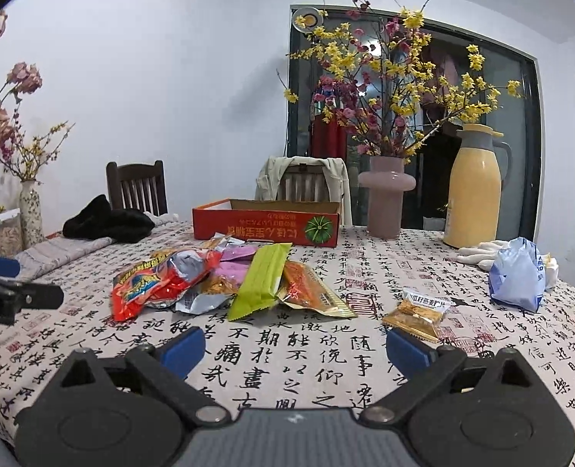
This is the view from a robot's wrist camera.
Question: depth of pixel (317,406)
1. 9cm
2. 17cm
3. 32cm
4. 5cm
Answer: 2

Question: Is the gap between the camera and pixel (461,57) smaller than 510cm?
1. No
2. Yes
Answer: 2

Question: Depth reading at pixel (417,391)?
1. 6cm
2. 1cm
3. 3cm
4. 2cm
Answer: 1

